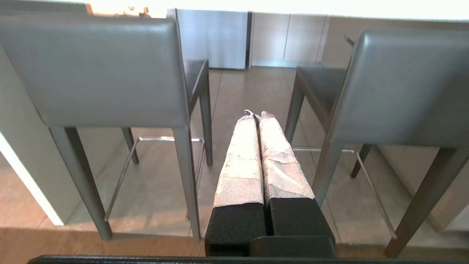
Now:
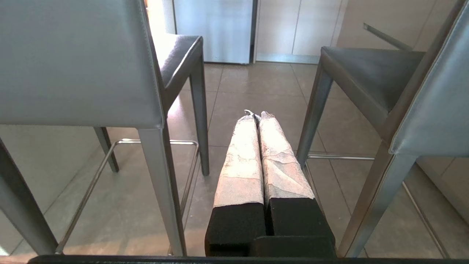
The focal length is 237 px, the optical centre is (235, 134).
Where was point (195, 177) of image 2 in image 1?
[202, 167]
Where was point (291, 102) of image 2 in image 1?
[282, 104]
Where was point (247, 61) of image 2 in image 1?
[243, 67]
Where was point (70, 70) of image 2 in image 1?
[138, 95]
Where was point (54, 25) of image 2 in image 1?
[133, 72]
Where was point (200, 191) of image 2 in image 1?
[206, 178]
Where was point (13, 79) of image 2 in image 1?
[104, 101]
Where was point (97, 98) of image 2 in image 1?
[151, 111]
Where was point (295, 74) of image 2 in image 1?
[286, 78]
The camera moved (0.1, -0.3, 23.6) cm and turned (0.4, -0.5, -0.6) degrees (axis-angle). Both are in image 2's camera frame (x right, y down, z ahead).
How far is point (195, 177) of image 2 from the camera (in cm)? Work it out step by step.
Match in image 1: (202, 167)
Lens distortion: small
Without the rotation = (202, 167) rotated by (-0.4, 0.5, 0.6) degrees = (204, 168)
Shift in x = 204 - 195 = 9 px, too small to triangulate
Estimated depth ≈ 101.6 cm
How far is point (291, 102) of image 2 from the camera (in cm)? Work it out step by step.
Match in image 1: (282, 104)
Lens distortion: small
Without the rotation = (282, 104) rotated by (-0.4, 0.5, 0.6) degrees = (284, 106)
Shift in x = 284 - 291 = -7 px, too small to triangulate
Estimated depth ≈ 161.8 cm
